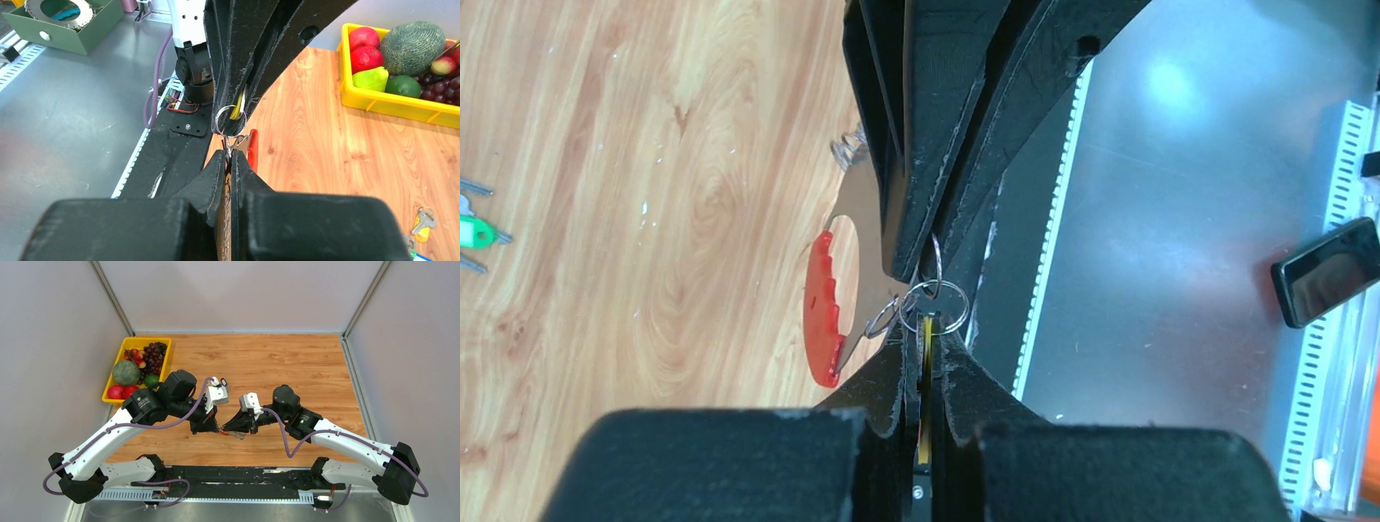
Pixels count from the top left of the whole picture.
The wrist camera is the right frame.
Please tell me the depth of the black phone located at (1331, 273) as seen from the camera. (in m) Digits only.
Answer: 0.530
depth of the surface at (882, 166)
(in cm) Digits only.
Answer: 14.6
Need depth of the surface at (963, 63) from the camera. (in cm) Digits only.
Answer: 9.6
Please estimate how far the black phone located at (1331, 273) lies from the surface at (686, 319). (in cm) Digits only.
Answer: 67.1
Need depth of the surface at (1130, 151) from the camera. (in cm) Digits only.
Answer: 46.8
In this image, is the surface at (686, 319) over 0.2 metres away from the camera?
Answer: yep
